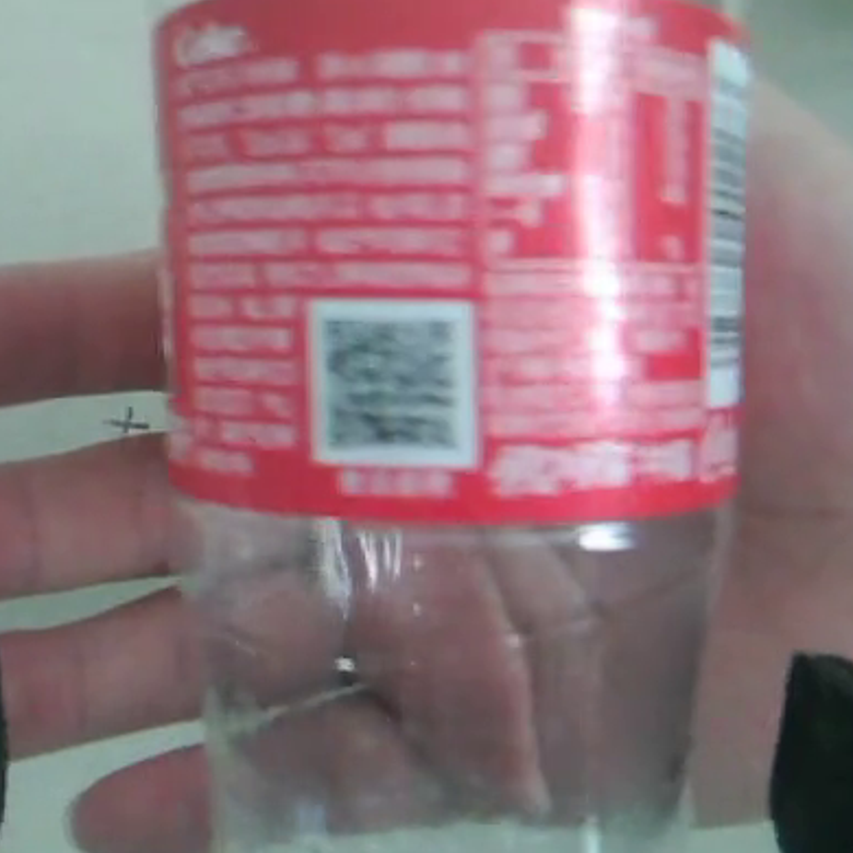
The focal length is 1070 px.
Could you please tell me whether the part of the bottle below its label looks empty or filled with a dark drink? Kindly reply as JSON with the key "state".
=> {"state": "empty"}
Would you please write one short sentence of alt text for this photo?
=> A hand holds a clear plastic bottle with a printed wraparound label, seen close up and slightly blurred.
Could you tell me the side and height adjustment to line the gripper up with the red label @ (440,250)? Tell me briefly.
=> 0 centimetres to the right and 6 centimetres up.
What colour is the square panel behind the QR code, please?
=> White
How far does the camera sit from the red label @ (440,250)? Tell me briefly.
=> 9 centimetres from the camera.
